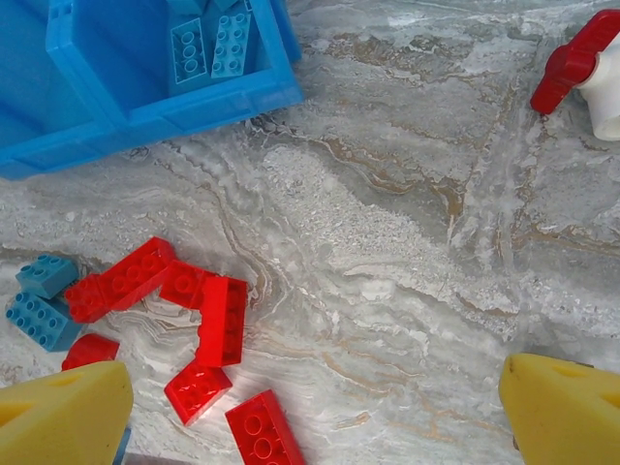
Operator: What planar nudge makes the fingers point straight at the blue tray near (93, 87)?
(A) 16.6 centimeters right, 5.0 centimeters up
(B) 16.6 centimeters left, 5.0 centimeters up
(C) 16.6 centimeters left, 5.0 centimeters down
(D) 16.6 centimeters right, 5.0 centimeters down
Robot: B
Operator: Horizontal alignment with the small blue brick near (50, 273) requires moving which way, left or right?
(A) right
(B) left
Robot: B
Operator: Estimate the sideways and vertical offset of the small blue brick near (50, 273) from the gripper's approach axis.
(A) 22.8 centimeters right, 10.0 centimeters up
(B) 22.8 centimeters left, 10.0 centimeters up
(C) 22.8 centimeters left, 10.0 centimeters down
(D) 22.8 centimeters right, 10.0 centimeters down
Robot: C
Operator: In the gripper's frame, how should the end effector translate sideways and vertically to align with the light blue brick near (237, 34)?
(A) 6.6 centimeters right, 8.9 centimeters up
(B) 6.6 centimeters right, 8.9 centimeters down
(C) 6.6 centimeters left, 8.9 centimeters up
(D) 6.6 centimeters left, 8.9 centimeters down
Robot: C
